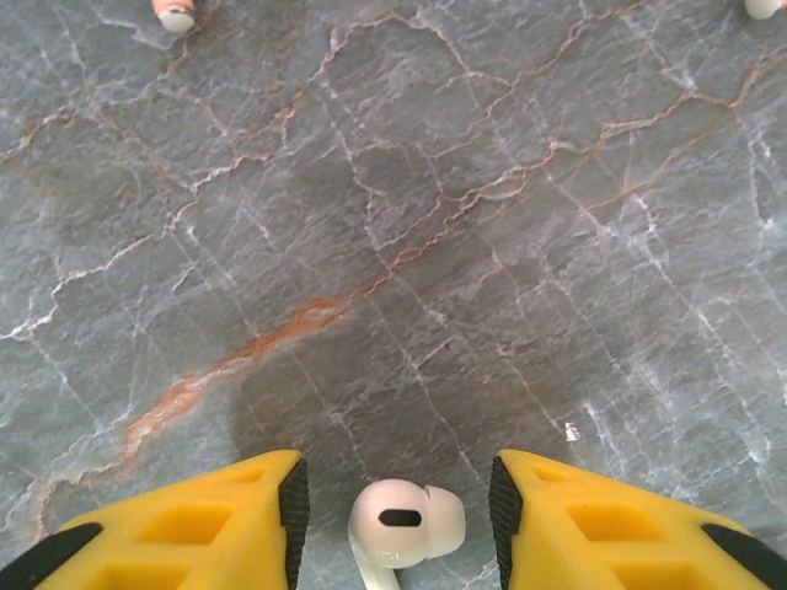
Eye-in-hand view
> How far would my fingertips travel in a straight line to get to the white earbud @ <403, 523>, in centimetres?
0.9 centimetres
